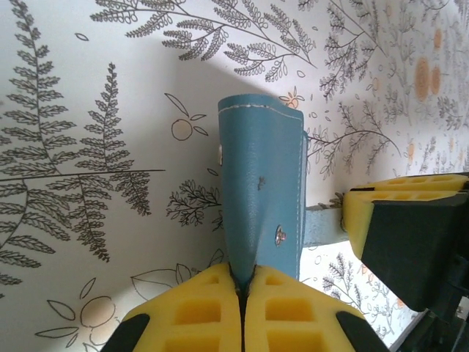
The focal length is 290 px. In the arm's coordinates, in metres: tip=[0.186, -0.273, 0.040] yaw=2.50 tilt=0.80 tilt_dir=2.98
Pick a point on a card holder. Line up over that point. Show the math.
Card holder: at (260, 183)
Where the gripper would land: (195, 257)
Error right in the picture: about -0.002 m
Error up in the picture: about 0.033 m
Picture right, in the arm's axes = (cos(yaw), sin(yaw)) = (cos(2.50), sin(2.50)) = (-0.801, 0.598)
Picture up, in the arm's axes = (-sin(yaw), cos(yaw)) = (-0.598, -0.801)
Move = error right * picture right + error up * picture up = -0.002 * (-0.801, 0.598) + 0.033 * (-0.598, -0.801) = (-0.018, -0.028) m
Goal = tip + move = (0.186, -0.273) + (-0.018, -0.028) = (0.168, -0.301) m
Distance to move = sqrt((-0.018)^2 + (-0.028)^2) = 0.033 m
Lined up before moving (within 0.02 m)? 0.033 >= 0.02, so no
